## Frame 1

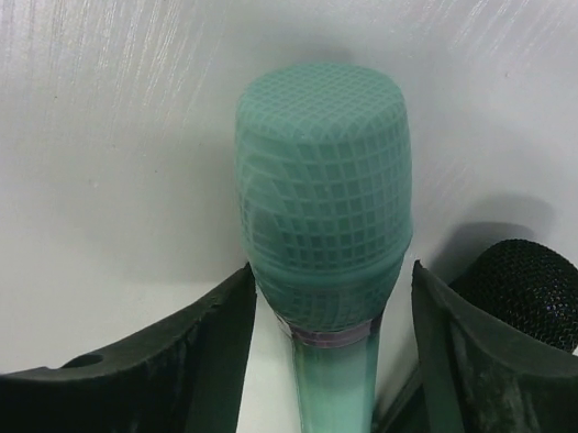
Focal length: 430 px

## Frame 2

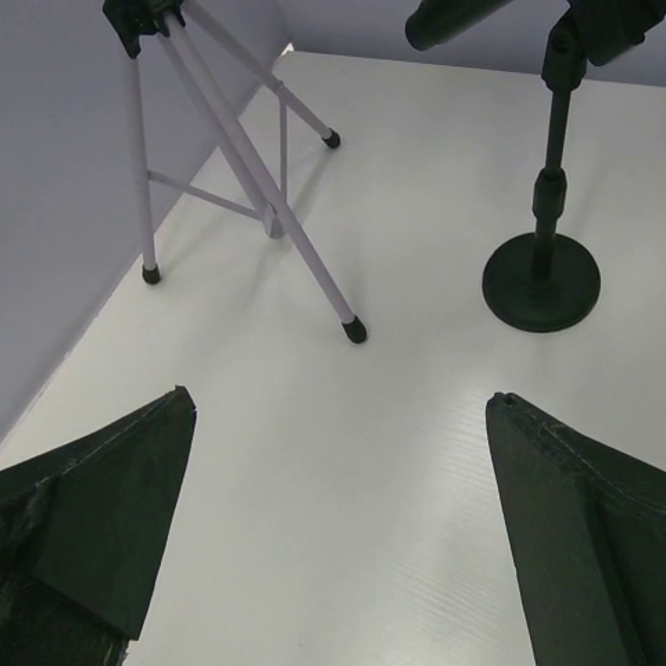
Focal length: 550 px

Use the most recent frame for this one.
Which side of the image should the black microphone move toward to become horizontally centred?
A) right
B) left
B) left
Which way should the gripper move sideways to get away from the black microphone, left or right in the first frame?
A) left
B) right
A) left
